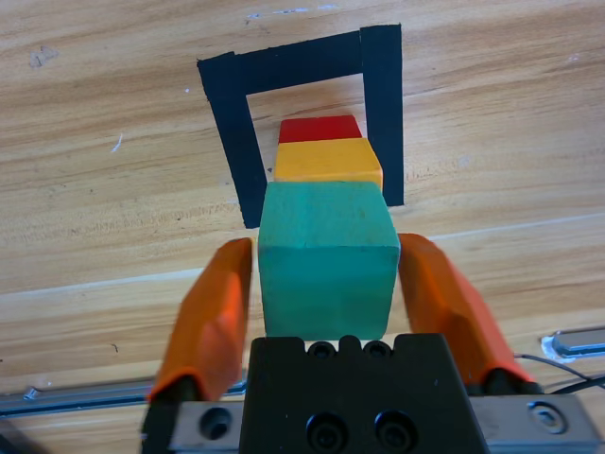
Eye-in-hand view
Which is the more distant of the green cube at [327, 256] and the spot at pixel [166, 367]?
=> The green cube at [327, 256] is further.
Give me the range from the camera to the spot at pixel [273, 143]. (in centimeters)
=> It's 21.2 centimeters away.
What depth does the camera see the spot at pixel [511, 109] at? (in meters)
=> 0.202 meters.
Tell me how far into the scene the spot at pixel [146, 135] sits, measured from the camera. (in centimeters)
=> Somewhere near 20.9 centimeters.
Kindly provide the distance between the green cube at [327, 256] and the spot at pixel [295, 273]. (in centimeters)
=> roughly 1.1 centimeters
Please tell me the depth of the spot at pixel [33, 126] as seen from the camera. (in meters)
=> Maybe 0.206 meters.
